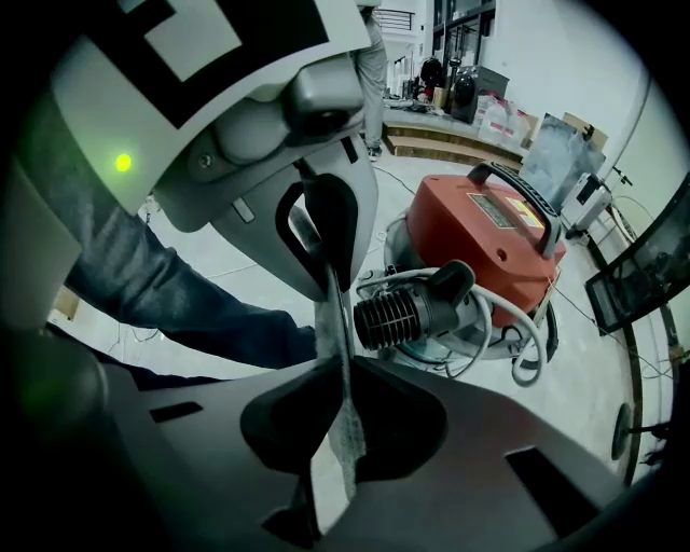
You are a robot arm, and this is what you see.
Along the viewing direction, how far away is the floor at 396,165 in metres? Format: JSON
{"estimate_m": 1.110}

Calculate the distance from the red vacuum cleaner at 491,232 to the floor at 396,165. Report lengths in metres. Format: JSON
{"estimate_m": 1.325}

Estimate depth: point 442,162. Report lengths in metres. Format: JSON
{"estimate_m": 1.160}

